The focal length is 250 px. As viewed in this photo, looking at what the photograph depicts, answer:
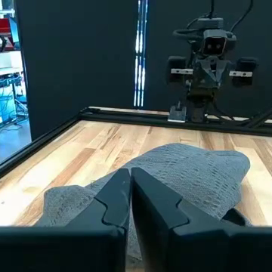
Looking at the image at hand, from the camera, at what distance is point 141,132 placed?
73.7 centimetres

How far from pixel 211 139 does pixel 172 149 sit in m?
0.34

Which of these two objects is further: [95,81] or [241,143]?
[95,81]

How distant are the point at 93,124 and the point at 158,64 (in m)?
0.71

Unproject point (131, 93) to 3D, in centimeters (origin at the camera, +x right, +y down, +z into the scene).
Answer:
(-3.3, -25.0, 144.4)

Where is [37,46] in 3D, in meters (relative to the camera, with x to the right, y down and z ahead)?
(-0.612, -0.557, 1.462)

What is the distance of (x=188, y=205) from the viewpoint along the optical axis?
71 millimetres

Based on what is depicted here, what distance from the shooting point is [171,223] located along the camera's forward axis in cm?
6.2

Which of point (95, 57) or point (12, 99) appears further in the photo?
point (12, 99)

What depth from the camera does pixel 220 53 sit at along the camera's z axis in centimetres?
57.5

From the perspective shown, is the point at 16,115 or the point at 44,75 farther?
the point at 16,115

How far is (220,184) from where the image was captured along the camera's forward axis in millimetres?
338

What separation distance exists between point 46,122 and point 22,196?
1.31m

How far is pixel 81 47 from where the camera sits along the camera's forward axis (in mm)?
1414

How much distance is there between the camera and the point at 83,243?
3.4 centimetres

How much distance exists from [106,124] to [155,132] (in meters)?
0.17

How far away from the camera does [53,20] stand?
139.3 cm

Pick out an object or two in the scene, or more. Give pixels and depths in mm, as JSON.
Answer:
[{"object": "towel", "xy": [183, 177], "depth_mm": 328}]
